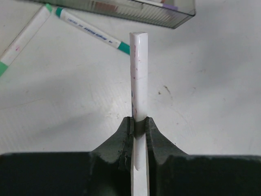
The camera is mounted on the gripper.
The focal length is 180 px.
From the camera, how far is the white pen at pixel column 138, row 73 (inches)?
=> Looks like 4.9 inches.
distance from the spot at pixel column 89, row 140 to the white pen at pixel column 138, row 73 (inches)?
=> My estimate is 6.2 inches.
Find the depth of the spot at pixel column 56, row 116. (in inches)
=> Approximately 9.3 inches.
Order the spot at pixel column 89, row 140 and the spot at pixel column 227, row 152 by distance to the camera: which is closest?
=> The closer one is the spot at pixel column 89, row 140.
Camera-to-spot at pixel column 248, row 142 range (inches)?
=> It's about 13.5 inches away.
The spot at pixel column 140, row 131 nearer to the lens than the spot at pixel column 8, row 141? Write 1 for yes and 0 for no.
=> 1
